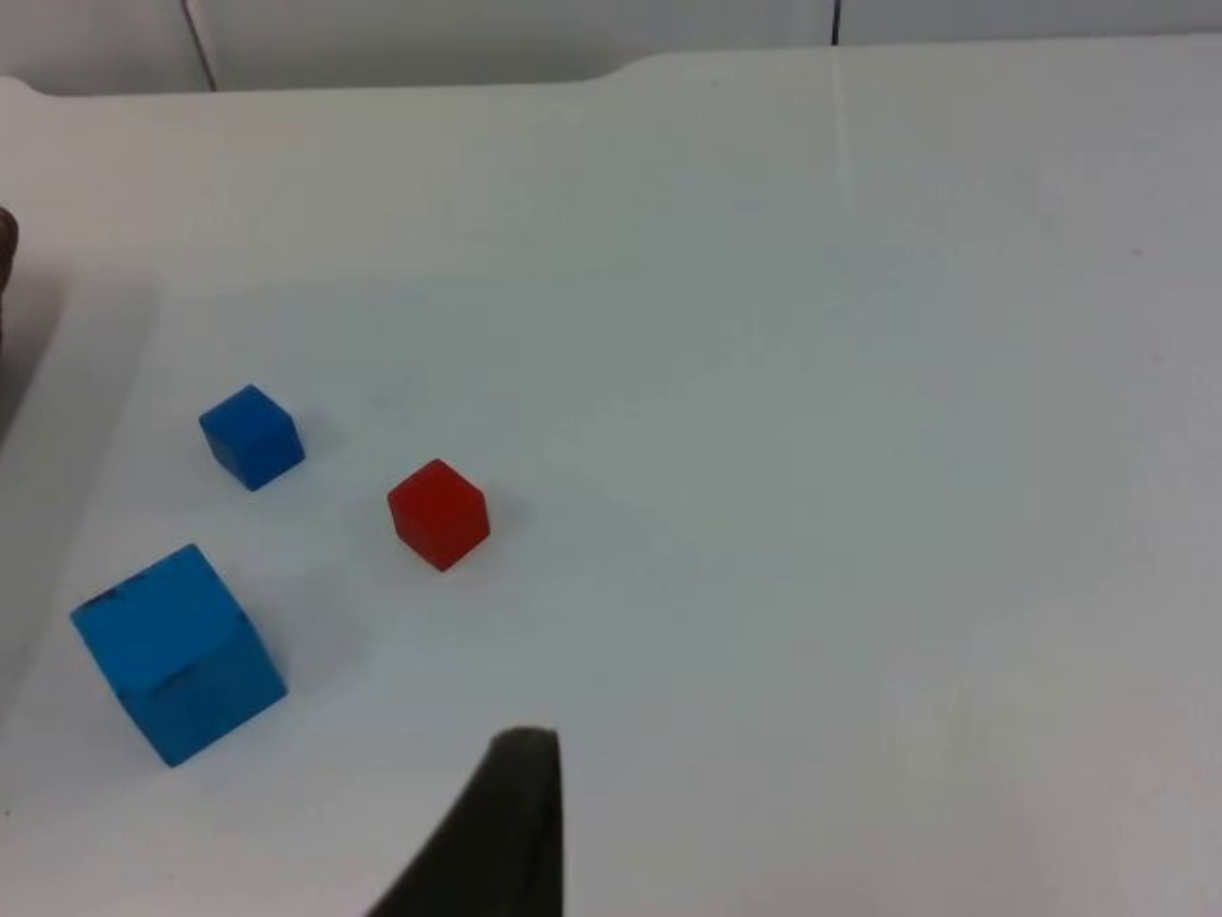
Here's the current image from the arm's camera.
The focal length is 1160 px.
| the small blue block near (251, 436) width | 4 cm |
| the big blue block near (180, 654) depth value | 41 cm |
